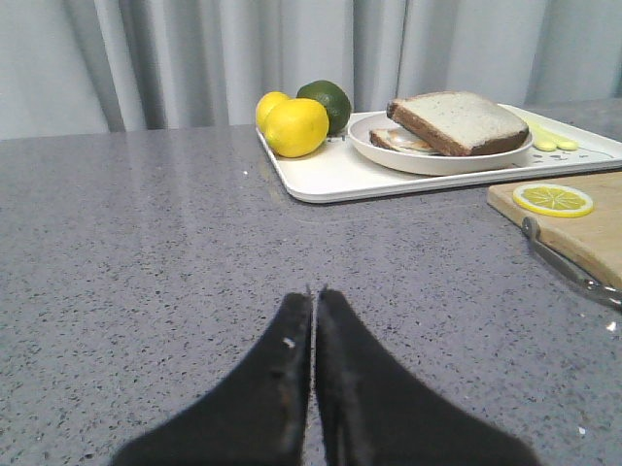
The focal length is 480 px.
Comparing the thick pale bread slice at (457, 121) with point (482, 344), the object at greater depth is the thick pale bread slice at (457, 121).
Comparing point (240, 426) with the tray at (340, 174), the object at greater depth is the tray at (340, 174).
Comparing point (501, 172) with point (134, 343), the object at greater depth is point (501, 172).
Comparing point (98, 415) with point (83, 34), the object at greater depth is point (83, 34).
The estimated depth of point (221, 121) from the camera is 72 cm.
